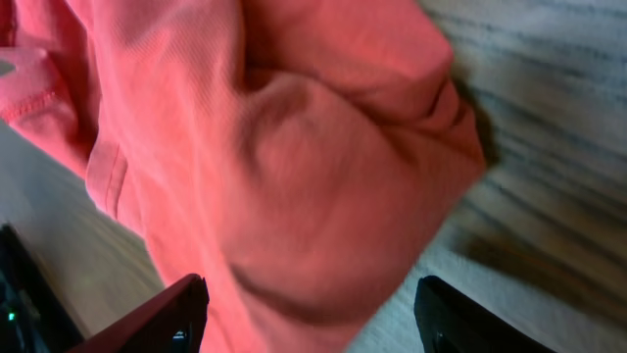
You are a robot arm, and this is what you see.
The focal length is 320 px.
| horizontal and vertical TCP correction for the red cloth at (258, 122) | left 15 mm, up 47 mm |
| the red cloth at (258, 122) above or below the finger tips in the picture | above |
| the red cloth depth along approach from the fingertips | 17 mm |
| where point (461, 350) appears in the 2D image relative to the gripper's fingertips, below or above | below |
